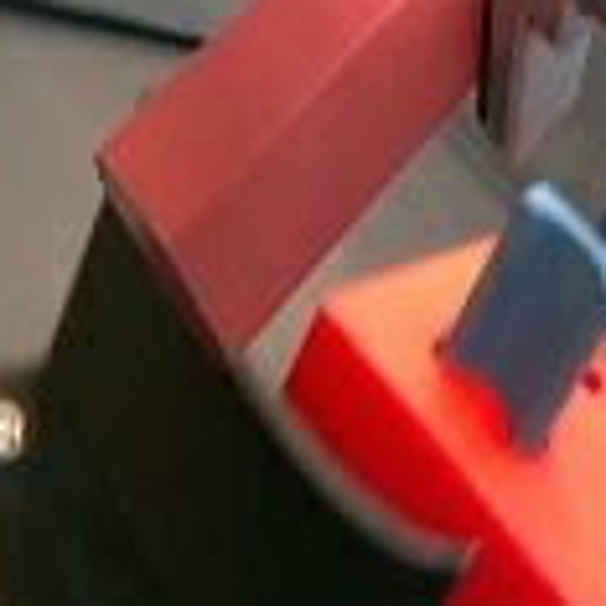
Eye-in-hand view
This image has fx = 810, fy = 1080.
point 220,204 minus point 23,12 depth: -26.9 cm
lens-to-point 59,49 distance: 37.1 cm
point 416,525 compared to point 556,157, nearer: point 416,525
